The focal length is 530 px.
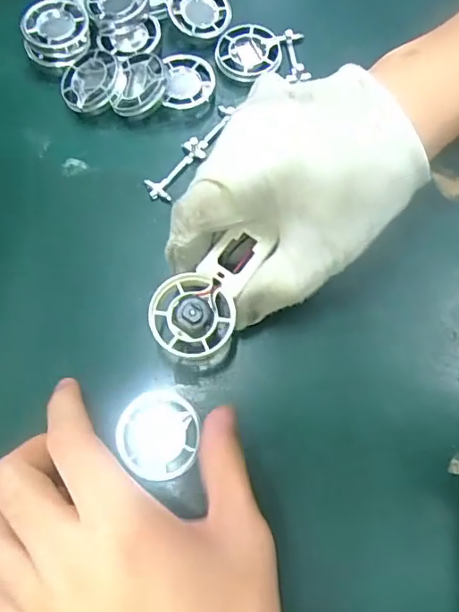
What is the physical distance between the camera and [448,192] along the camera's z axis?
0.977 feet

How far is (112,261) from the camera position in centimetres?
28.9

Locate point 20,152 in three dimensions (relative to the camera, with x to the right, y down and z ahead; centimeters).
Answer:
(-12.2, -8.9, 30.4)

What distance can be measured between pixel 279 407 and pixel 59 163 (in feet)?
0.604

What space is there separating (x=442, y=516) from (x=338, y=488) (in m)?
0.047

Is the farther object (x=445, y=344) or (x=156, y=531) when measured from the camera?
(x=445, y=344)

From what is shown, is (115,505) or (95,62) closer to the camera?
(115,505)

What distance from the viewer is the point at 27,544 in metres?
0.195

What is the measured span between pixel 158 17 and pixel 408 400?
0.269 meters

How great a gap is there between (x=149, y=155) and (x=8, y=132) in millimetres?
87

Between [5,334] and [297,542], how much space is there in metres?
0.177

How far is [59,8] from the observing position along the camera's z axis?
12.43 inches

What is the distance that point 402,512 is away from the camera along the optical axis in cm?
24.9

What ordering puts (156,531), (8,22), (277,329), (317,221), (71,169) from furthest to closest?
(8,22)
(71,169)
(277,329)
(317,221)
(156,531)

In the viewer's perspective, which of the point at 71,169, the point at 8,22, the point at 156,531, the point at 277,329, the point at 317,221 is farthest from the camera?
the point at 8,22

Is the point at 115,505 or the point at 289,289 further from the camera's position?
the point at 289,289

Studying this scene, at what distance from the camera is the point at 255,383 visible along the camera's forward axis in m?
0.263

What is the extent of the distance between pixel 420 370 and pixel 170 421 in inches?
4.98

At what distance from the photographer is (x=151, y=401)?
9.72 inches

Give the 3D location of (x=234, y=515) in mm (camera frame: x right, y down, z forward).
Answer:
(2, 82, 209)

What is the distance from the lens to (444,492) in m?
0.249

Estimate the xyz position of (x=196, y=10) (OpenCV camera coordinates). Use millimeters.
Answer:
(-21, -184, 328)

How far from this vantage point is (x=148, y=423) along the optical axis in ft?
0.805
